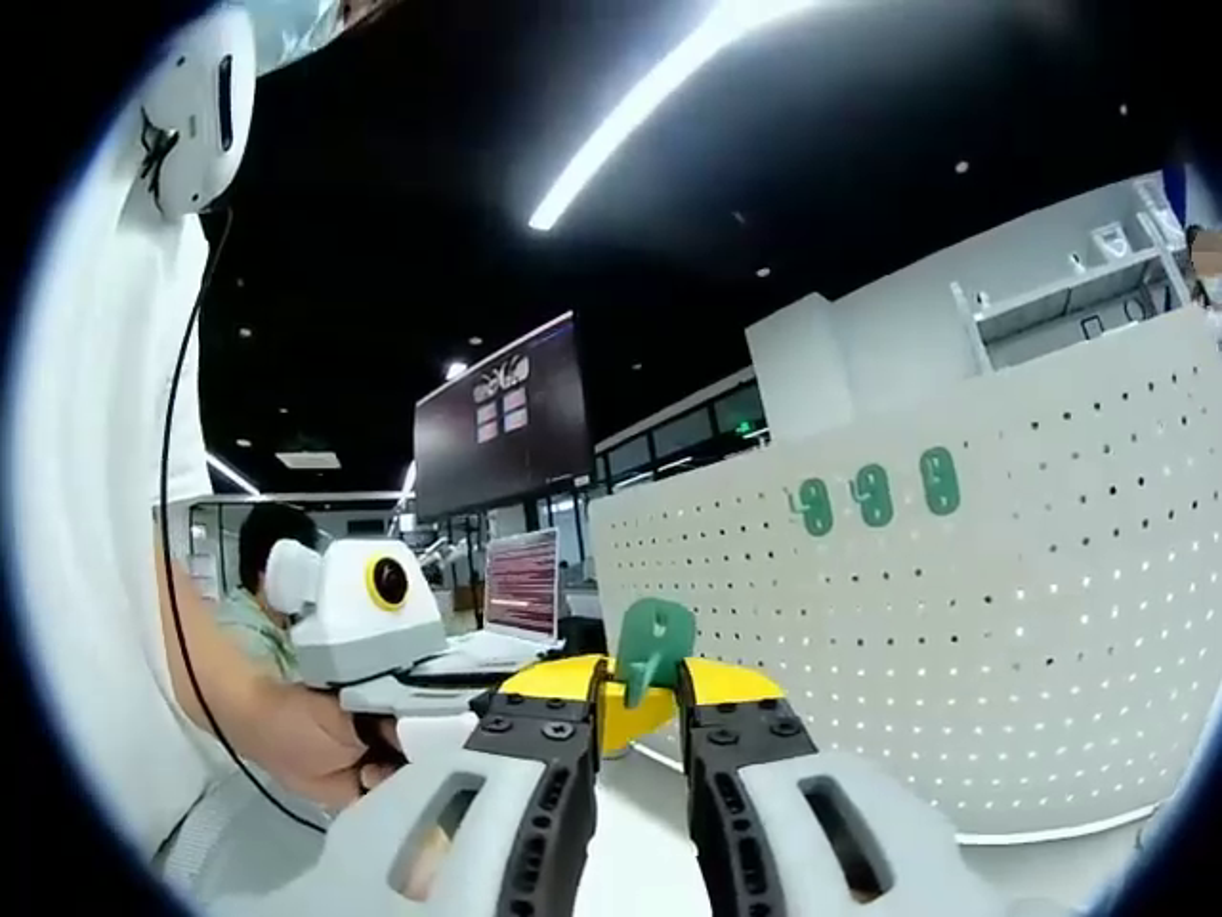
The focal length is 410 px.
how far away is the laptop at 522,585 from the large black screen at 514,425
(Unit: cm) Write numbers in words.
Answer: thirty-six centimetres
